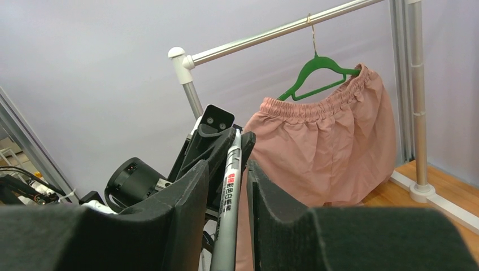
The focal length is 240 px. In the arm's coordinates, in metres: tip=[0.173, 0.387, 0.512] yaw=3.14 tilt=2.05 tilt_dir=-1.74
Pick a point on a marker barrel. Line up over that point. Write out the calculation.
Marker barrel: pixel (231, 186)
Going straight down, the gripper lands at: (228, 169)
Offset right in the image: about 0.002 m
Offset up in the image: about -0.017 m
Image right, in the arm's axes = (cos(yaw), sin(yaw)) = (cos(3.14), sin(3.14)) = (-1.000, 0.002)
Image up, in the arm's axes = (-sin(yaw), cos(yaw)) = (-0.002, -1.000)
Move = offset right * image right + offset up * image up = 0.002 * (-1.000, 0.002) + (-0.017) * (-0.002, -1.000) = (-0.002, 0.017) m
Goal = tip + move = (0.173, 0.387) + (-0.002, 0.017) = (0.171, 0.404) m
Distance to move = sqrt((-0.002)^2 + 0.017^2) = 0.017 m
Already lined up (within 0.02 m)? 0.017 < 0.02, so yes
